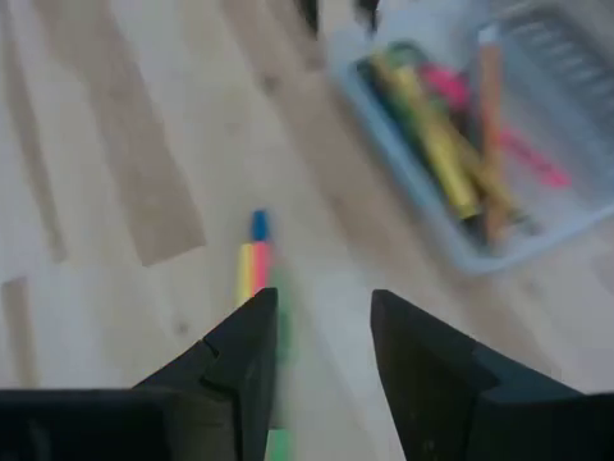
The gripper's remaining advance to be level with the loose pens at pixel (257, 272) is 15 cm.
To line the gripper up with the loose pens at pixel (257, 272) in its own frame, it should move 3 cm left and 6 cm down.
